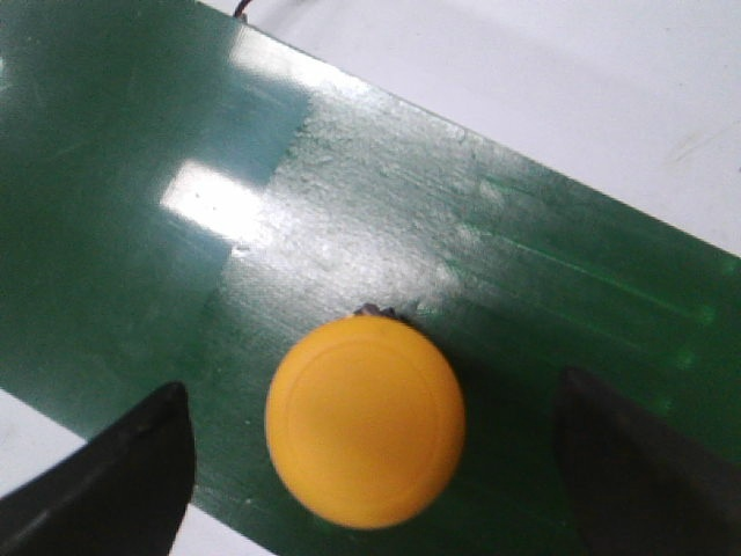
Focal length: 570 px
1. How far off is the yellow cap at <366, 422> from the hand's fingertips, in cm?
0.8
